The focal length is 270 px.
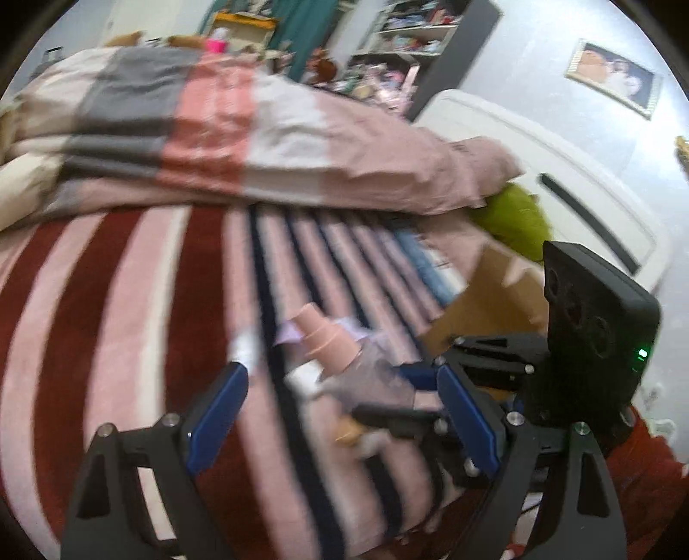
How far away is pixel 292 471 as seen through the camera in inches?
7.45

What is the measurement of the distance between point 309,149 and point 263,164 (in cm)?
10.0

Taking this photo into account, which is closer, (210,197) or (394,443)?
(394,443)

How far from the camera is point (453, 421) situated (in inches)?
3.49

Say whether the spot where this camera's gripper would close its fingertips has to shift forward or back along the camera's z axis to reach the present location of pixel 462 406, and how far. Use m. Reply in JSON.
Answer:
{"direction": "back", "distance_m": 0.046}

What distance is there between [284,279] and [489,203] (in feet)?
2.365

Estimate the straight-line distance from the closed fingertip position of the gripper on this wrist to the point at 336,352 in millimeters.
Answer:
5

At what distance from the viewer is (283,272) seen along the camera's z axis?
1.231 ft

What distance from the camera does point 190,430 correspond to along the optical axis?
64 millimetres

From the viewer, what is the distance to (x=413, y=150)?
1.879ft

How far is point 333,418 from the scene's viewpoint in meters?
0.248

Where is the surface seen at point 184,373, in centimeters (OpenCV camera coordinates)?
(-14.8, 7.7, 20.7)

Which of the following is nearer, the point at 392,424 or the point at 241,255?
the point at 392,424

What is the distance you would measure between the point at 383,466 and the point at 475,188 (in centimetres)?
65.9

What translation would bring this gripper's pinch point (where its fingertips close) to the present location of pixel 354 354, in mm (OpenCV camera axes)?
(6, -2, 4)

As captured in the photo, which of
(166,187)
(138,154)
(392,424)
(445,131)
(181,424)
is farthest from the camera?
(445,131)

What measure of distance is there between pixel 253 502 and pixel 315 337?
0.522 ft

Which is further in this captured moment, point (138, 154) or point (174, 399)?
point (138, 154)

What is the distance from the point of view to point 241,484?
0.161 meters

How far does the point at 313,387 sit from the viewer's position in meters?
0.252

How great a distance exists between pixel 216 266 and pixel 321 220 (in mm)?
279

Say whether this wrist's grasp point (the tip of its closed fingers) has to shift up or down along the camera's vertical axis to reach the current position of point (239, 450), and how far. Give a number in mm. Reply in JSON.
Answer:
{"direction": "down", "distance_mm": 100}

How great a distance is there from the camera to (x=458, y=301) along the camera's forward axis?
33.8cm

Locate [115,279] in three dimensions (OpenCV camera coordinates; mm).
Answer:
(-271, -15, 227)

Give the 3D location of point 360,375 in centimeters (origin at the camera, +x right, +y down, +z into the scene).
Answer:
(0.9, 4.4, 13.5)

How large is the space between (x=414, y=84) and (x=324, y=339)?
1916 millimetres

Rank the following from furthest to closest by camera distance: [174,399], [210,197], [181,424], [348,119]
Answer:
1. [348,119]
2. [210,197]
3. [174,399]
4. [181,424]
